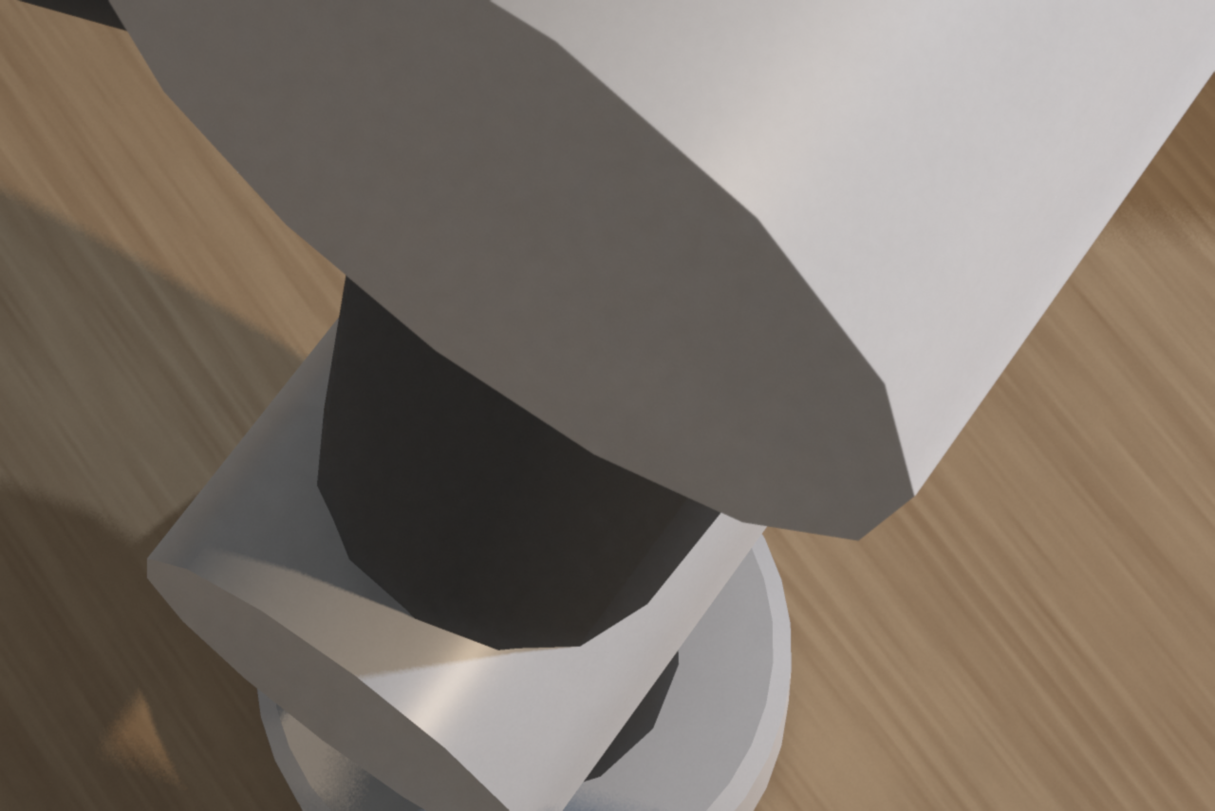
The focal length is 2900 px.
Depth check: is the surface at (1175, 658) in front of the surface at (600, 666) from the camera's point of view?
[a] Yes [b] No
[b] No

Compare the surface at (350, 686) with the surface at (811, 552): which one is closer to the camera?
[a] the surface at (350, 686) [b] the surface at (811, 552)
[a] the surface at (350, 686)

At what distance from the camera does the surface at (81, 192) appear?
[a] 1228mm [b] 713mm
[b] 713mm

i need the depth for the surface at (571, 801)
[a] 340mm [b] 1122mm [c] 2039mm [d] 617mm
[d] 617mm

